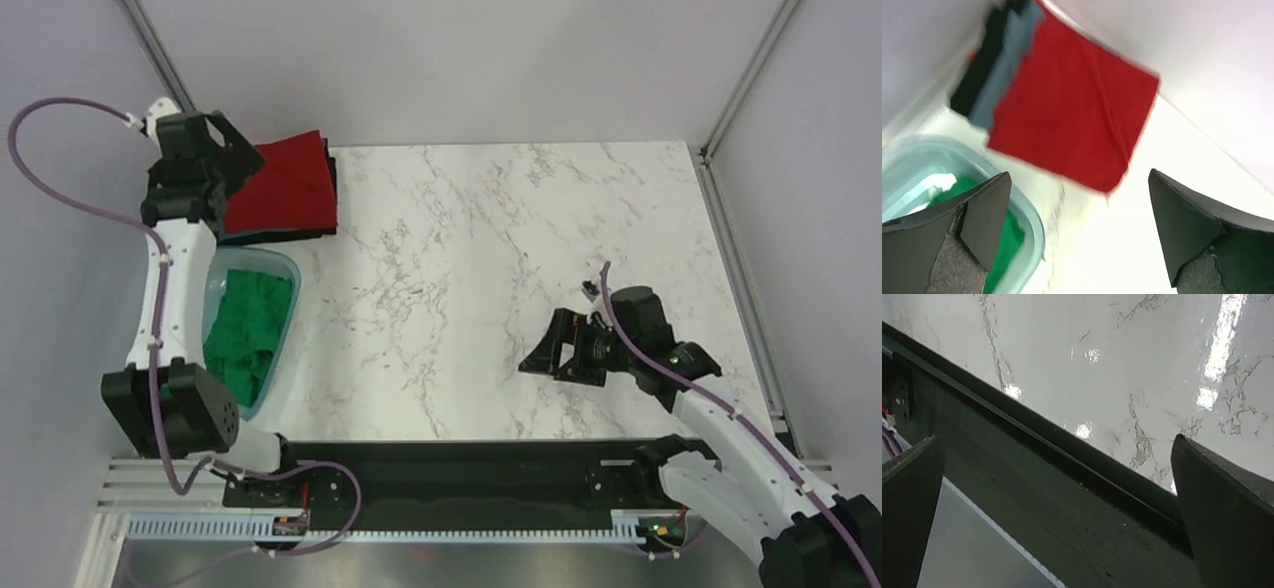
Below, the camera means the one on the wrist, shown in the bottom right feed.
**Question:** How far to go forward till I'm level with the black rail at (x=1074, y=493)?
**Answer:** Approx. 66 millimeters.

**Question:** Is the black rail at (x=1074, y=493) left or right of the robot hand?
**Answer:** I'd say right.

